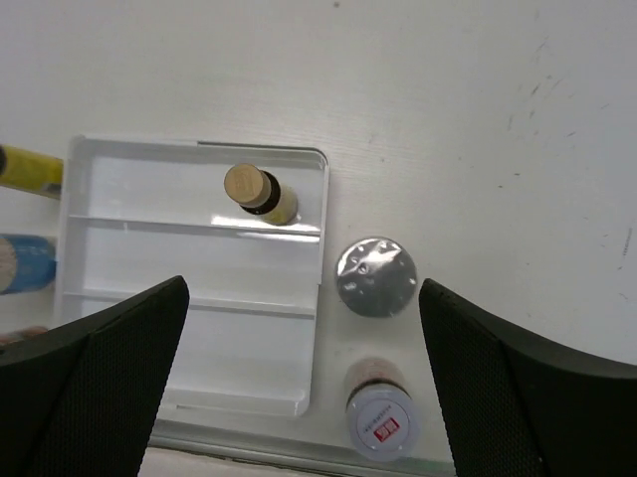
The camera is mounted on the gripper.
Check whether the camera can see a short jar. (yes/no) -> yes
